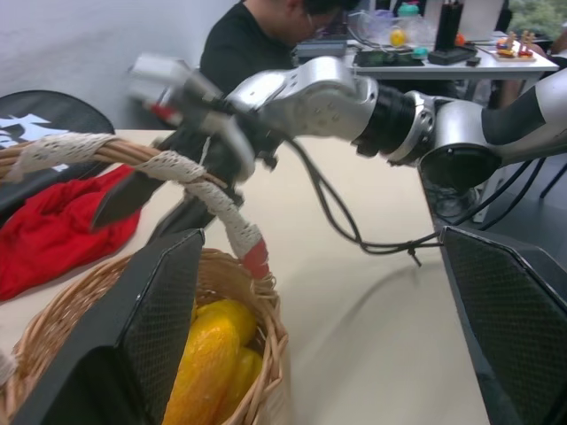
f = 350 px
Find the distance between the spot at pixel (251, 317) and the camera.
around 11.6 in
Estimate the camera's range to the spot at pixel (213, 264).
around 12.7 in
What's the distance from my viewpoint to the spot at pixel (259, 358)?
around 10.9 in
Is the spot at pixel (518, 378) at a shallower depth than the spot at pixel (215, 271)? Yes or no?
yes
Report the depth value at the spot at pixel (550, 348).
around 2.5 in
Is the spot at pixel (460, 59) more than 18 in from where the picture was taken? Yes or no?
yes
